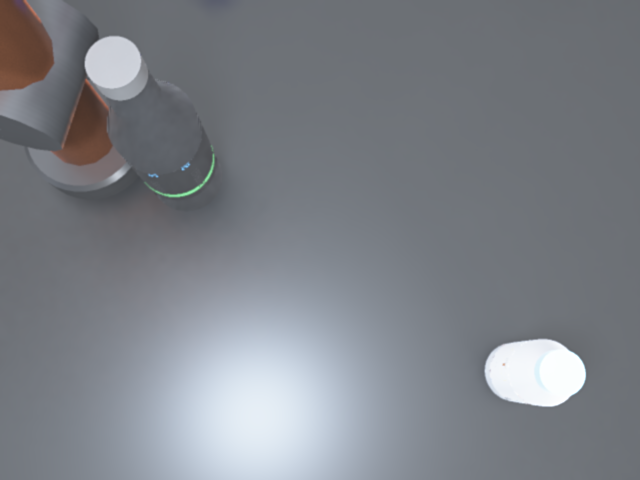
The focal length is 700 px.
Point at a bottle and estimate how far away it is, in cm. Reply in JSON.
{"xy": [154, 127], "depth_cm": 43.2}
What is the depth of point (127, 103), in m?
0.40
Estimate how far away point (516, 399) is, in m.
0.53
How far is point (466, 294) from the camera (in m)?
0.59
